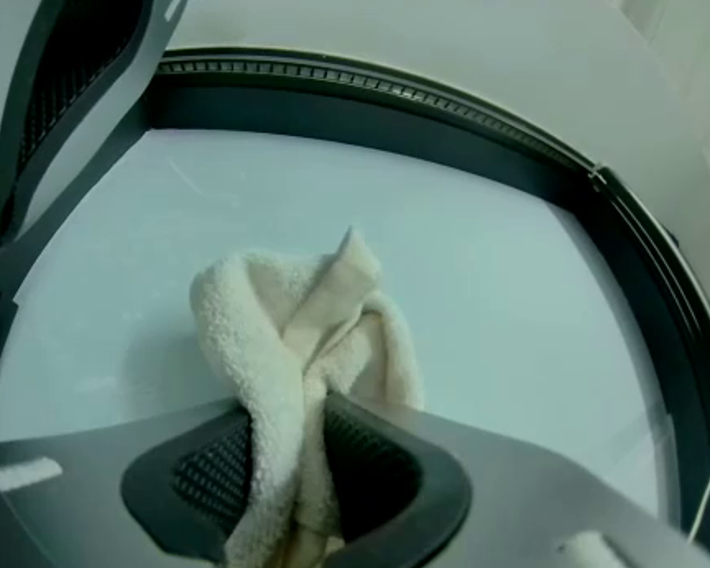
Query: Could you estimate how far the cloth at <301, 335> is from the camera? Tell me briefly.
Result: The distance from the camera to the cloth at <301, 335> is 114 millimetres.
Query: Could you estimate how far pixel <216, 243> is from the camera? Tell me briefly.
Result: The distance from the camera to pixel <216, 243> is 160 millimetres.
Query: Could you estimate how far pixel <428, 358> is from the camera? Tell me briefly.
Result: The distance from the camera to pixel <428, 358> is 162 millimetres.
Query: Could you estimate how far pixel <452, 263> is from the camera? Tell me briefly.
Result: The distance from the camera to pixel <452, 263> is 223 millimetres.
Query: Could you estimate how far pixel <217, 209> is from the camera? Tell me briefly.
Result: The distance from the camera to pixel <217, 209> is 179 millimetres.
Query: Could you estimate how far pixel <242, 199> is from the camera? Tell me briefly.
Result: The distance from the camera to pixel <242, 199> is 193 millimetres.
